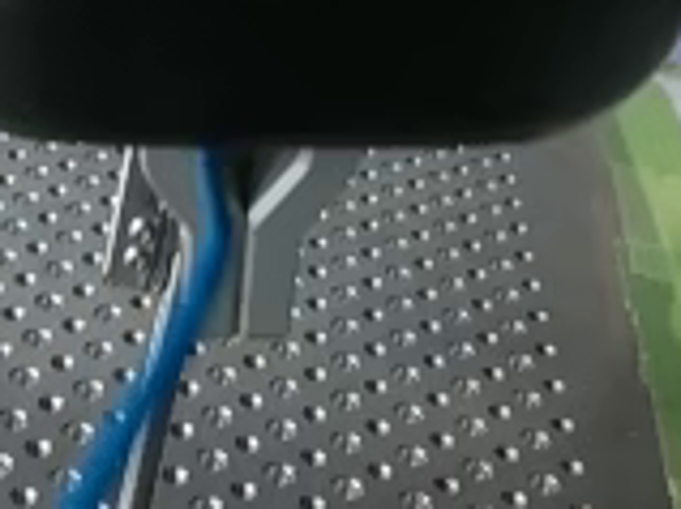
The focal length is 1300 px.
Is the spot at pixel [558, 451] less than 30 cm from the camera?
No
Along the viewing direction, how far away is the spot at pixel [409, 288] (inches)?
18.8
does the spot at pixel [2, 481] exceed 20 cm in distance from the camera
Yes
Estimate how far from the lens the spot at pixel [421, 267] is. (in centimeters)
49.9
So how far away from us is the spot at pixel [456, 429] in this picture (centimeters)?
41.8
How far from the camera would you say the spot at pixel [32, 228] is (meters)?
0.453
